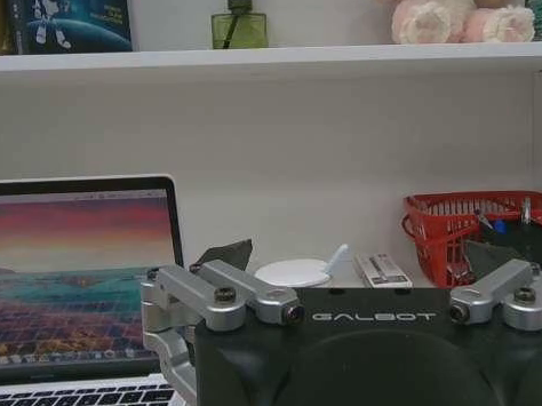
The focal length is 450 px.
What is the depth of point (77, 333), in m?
0.42
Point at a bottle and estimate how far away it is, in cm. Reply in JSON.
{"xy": [248, 34], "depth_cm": 73.9}
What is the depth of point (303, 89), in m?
0.79
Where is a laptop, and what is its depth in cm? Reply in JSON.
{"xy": [65, 246], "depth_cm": 40.0}
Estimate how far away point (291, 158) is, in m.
0.79
